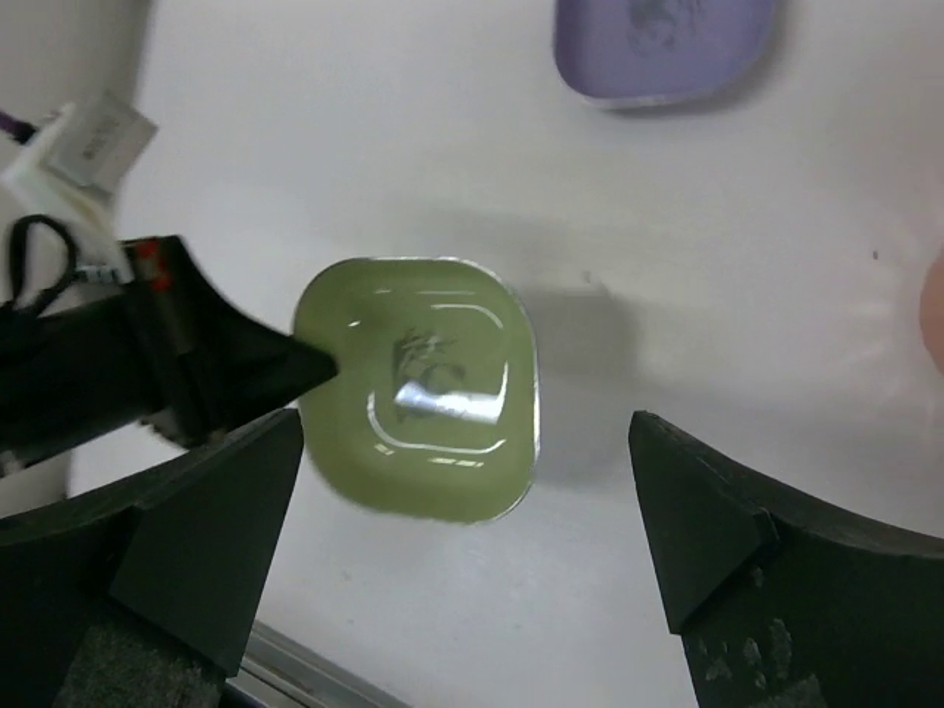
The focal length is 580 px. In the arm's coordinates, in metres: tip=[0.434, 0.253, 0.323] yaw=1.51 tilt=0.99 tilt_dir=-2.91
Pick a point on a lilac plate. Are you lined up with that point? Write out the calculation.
Lilac plate: at (624, 52)
Where the gripper would land if lowered straight down: (646, 399)
Gap right in the picture: about -0.011 m
Gap up in the picture: about 0.261 m
Picture right, in the arm's axes = (cos(yaw), sin(yaw)) = (cos(1.51), sin(1.51)) = (0.061, 0.998)
Picture up, in the arm's axes = (-sin(yaw), cos(yaw)) = (-0.998, 0.061)
Move = gap right * picture right + gap up * picture up = -0.011 * (0.061, 0.998) + 0.261 * (-0.998, 0.061) = (-0.261, 0.005) m
Target = tip + move = (0.434, 0.253) + (-0.261, 0.005) = (0.173, 0.258) m
Length of the move = sqrt((-0.261)^2 + 0.005^2) = 0.261 m
Lined up (within 0.02 m)? 0.261 >= 0.02, so no
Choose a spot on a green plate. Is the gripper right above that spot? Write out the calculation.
Green plate: at (424, 424)
Where the gripper would land if lowered straight down: (646, 399)
Gap right in the picture: about -0.109 m
Gap up in the picture: about -0.014 m
Picture right, in the arm's axes = (cos(yaw), sin(yaw)) = (cos(1.51), sin(1.51)) = (0.061, 0.998)
Picture up, in the arm's axes = (-sin(yaw), cos(yaw)) = (-0.998, 0.061)
Move = gap right * picture right + gap up * picture up = -0.109 * (0.061, 0.998) + (-0.014) * (-0.998, 0.061) = (0.007, -0.110) m
Target = tip + move = (0.434, 0.253) + (0.007, -0.110) = (0.441, 0.143) m
Length of the move = sqrt(0.007^2 + (-0.110)^2) = 0.110 m
Lined up (within 0.02 m)? 0.110 >= 0.02, so no
